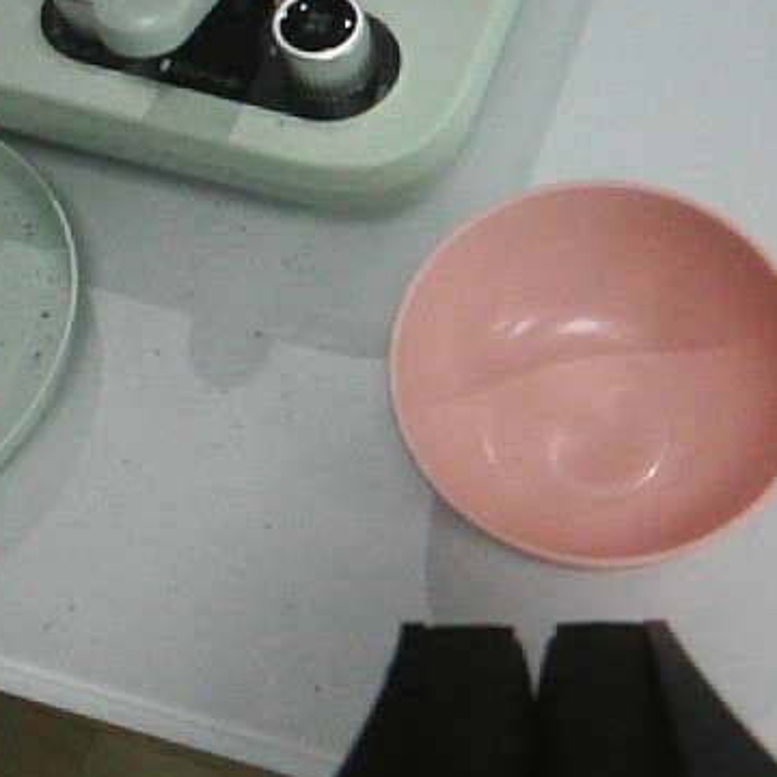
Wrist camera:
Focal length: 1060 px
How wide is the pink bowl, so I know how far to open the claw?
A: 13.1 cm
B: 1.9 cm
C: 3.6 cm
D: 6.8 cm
A: 13.1 cm
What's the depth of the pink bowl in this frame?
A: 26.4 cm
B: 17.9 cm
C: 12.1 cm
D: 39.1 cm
D: 39.1 cm
